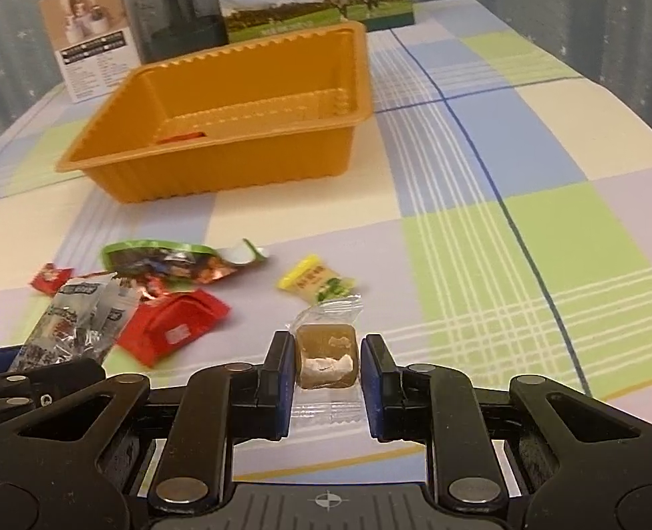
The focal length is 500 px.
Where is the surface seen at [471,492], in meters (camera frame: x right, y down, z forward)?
(0.019, 0.030, 0.058)

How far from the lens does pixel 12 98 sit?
0.92 meters

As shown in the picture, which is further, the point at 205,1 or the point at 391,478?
the point at 205,1

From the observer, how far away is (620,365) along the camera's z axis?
0.733 feet

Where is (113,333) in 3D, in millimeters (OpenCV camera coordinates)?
(-91, 31, 199)

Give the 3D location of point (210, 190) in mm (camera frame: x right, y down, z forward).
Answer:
(-99, -63, 417)

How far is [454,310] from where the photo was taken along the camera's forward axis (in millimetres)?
279

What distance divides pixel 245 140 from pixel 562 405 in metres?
0.32

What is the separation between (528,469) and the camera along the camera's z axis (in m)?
0.07

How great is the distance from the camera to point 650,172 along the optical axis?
328mm

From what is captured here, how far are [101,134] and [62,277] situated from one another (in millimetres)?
164

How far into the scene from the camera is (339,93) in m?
0.51

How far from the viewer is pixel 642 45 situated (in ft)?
3.00

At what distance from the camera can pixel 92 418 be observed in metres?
0.08

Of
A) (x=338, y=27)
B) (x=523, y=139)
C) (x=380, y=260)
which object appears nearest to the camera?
(x=380, y=260)

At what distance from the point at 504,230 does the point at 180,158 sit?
251 mm

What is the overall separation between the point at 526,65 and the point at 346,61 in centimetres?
20.5

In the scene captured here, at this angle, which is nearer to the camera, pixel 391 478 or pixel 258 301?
pixel 391 478

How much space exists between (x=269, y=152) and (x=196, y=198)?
86 mm

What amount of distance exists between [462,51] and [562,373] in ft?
1.49

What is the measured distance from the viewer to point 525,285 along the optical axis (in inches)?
11.01

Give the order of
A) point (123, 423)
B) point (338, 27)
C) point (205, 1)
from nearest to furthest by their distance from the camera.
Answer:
point (123, 423), point (338, 27), point (205, 1)

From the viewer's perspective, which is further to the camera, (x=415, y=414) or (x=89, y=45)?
(x=89, y=45)
